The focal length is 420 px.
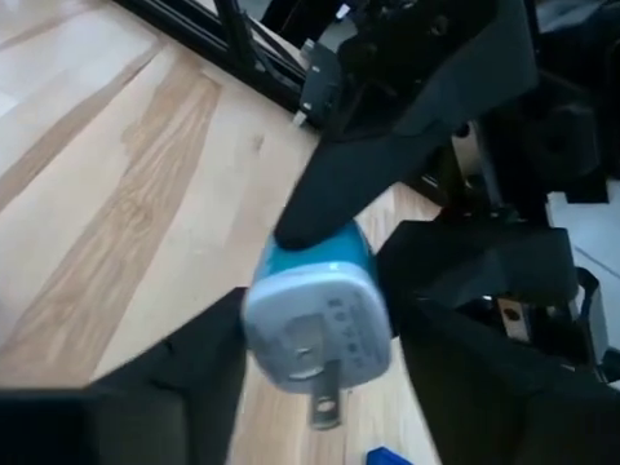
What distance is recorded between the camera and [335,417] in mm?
88

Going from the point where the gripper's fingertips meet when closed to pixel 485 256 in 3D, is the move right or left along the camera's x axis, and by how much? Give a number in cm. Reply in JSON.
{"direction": "right", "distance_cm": 4.7}

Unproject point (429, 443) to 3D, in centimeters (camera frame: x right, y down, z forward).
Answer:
(8.9, 15.9, 31.7)

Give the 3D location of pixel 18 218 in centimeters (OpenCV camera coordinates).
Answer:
(-17.5, -0.8, 24.1)

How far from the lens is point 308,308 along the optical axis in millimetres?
85

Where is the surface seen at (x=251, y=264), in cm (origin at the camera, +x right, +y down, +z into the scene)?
(-4.6, 2.5, 32.6)

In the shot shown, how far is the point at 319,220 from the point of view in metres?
0.097

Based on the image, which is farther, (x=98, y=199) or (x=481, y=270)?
(x=98, y=199)

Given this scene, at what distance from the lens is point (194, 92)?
42.2 centimetres

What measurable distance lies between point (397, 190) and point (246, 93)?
0.218 meters

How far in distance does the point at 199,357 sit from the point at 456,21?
104 mm

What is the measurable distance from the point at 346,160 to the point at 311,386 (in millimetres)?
54

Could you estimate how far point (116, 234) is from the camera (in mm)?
273

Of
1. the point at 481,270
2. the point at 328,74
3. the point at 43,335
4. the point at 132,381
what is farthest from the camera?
the point at 328,74

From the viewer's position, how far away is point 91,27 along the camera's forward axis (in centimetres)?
38.9

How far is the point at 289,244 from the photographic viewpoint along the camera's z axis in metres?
0.097

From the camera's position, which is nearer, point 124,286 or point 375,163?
point 375,163

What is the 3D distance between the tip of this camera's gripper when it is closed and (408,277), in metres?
0.029

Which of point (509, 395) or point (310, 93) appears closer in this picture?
point (509, 395)

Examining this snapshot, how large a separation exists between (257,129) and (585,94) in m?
0.350

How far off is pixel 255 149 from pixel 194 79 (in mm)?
103

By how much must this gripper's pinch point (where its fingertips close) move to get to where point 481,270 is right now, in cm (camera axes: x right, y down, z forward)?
(4.6, -0.8, 1.6)

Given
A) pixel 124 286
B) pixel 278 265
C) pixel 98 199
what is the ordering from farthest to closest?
pixel 98 199
pixel 124 286
pixel 278 265

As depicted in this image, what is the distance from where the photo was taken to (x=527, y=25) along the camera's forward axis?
105 mm

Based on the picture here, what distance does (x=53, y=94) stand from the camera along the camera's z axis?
1.031 feet

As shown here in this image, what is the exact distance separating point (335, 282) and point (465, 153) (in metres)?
0.090

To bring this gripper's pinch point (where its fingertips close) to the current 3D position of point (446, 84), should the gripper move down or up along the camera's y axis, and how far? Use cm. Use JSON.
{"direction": "up", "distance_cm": 5.7}
